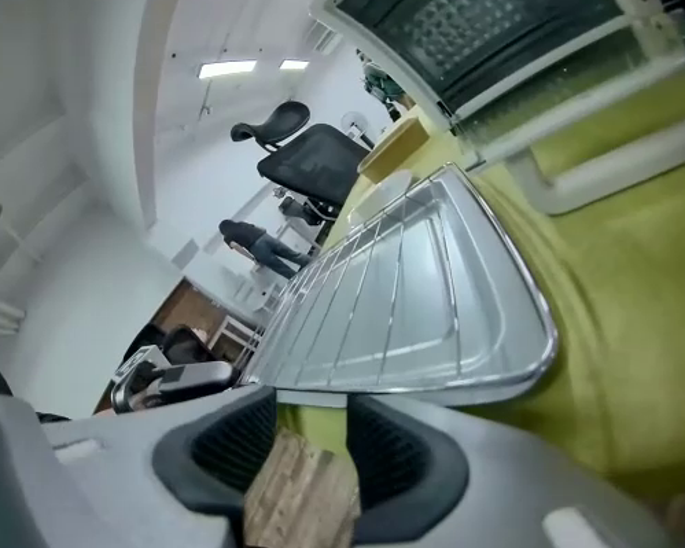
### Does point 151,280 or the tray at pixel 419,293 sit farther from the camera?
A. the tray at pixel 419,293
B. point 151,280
B

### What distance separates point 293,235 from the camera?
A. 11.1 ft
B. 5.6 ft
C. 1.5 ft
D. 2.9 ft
A

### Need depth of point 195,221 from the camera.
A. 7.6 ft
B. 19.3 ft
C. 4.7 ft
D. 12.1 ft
A

